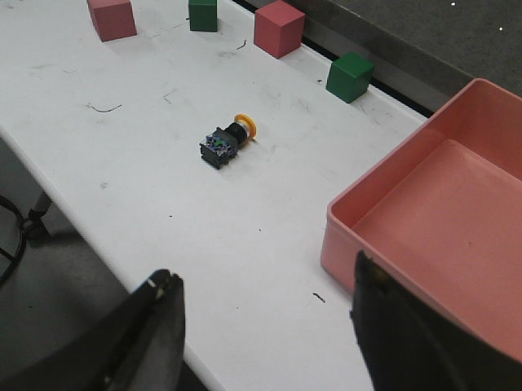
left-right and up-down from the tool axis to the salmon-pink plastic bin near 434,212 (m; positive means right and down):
[+0.212, +0.135]
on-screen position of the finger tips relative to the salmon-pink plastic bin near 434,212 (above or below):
below
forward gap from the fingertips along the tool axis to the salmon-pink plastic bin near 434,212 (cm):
36.2
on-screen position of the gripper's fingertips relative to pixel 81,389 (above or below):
above
